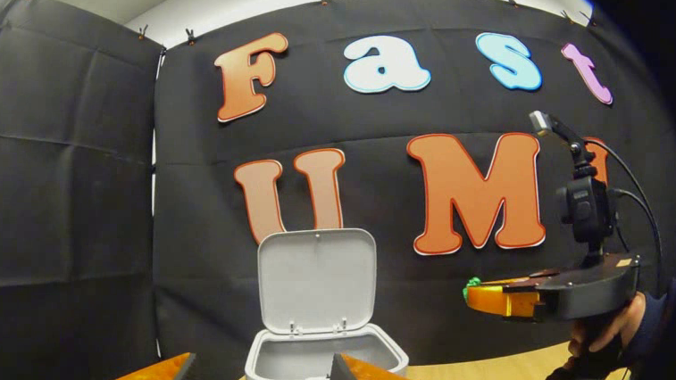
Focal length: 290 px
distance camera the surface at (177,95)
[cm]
I'd estimate 92.7cm.
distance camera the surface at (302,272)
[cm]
I'd estimate 47.8cm.
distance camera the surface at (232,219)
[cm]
I'd estimate 83.0cm.
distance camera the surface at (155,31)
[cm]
I'd estimate 118.2cm.
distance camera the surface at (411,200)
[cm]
I'd estimate 72.2cm.
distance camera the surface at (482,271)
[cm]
I'd estimate 67.7cm.
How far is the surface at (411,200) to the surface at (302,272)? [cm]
The distance is about 37.4cm.
